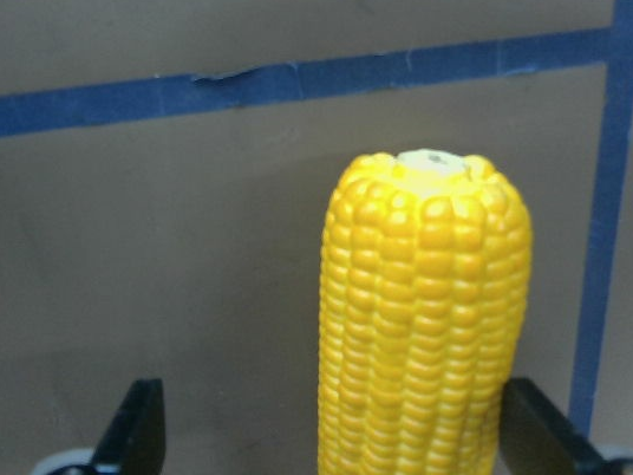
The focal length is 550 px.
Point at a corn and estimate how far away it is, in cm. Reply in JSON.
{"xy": [428, 233], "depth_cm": 12.0}
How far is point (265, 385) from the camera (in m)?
0.175
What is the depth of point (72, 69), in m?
0.134
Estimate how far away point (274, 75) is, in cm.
14.1
